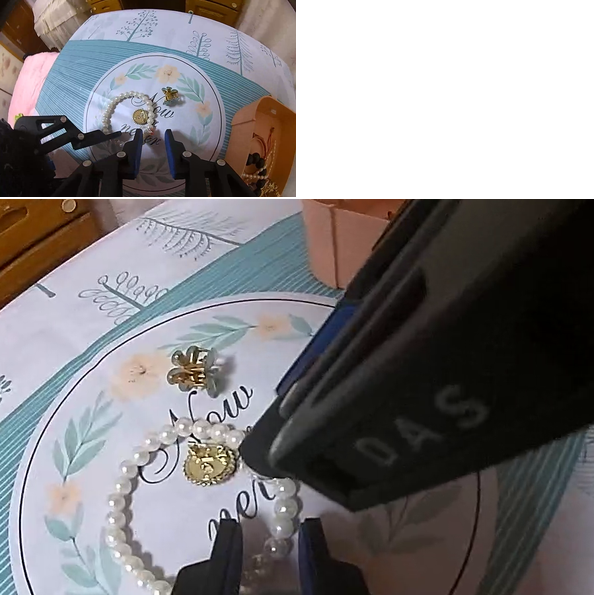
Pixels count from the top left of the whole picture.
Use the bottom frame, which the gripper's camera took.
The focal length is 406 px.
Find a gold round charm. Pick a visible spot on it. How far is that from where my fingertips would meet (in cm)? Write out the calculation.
Where the fingertips would meet: at (271, 529), depth ~ 13.1 cm
Gold round charm: at (208, 464), depth ~ 16.5 cm
Ahead = object depth - fingertip depth = 16.5 - 13.1 = 3.4 cm
Right of the fingertips ~ -2.6 cm
Down from the fingertips ~ -1.8 cm
Distance = sqrt(ahead**2 + right**2 + down**2) = sqrt(3.4**2 + (-2.6)**2 + (-1.8)**2) = 4.6 cm
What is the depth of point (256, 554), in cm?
13.7
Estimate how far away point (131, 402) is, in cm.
19.4
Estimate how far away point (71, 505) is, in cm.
16.4
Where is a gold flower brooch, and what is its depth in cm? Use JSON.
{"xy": [195, 368], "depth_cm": 19.6}
